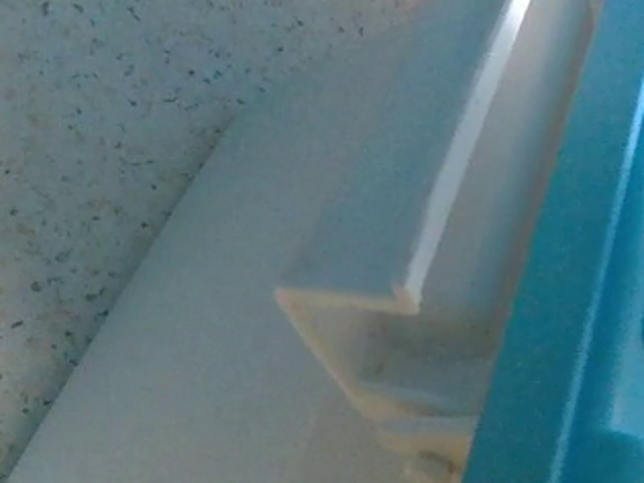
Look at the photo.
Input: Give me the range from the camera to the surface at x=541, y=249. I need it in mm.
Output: approx. 87 mm
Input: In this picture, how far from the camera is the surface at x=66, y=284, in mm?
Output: approx. 227 mm
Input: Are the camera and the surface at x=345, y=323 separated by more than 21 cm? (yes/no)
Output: no
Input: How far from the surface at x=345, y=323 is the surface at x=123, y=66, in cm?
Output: approx. 16.5 cm
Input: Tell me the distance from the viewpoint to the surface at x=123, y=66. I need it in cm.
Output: approx. 24.9 cm
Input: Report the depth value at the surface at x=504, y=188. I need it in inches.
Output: approx. 4.5 in
